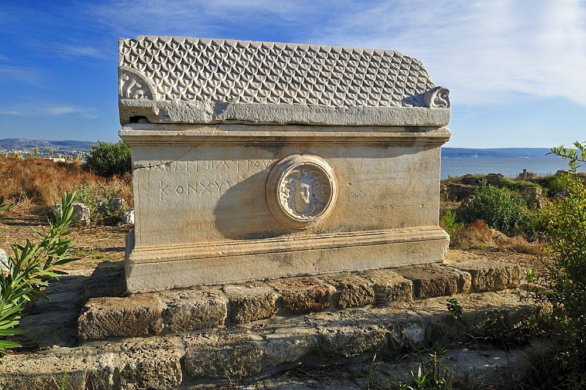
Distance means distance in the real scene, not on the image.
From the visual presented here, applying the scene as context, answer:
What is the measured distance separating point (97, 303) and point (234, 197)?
1.16 m

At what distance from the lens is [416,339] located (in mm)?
2963

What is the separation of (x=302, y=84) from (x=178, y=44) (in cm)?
99

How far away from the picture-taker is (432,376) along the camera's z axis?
8.11ft

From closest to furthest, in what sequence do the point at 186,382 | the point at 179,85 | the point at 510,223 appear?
the point at 186,382
the point at 179,85
the point at 510,223

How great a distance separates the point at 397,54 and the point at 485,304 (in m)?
2.25

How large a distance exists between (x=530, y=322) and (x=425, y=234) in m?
1.05

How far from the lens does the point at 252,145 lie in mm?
3197

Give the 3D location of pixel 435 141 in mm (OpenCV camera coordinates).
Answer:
(1232, -465, 3668)

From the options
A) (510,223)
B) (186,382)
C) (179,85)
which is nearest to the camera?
(186,382)

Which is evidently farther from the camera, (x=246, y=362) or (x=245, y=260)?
(x=245, y=260)

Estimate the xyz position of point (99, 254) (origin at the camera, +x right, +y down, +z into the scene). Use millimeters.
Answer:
(-2639, 814, 5789)

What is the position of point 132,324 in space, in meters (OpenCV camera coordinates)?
(-1.00, 0.80, 2.63)

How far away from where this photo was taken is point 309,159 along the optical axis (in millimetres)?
3287

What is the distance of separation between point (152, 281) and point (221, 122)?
123cm

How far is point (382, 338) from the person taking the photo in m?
2.88

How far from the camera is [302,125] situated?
3.29 metres

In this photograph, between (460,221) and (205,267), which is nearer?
(205,267)

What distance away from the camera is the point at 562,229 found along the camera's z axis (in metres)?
2.88

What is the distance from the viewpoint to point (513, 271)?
3.72 meters

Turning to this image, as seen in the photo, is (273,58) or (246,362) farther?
(273,58)

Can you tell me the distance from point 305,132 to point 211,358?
172 cm

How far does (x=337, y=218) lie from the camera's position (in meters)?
3.48
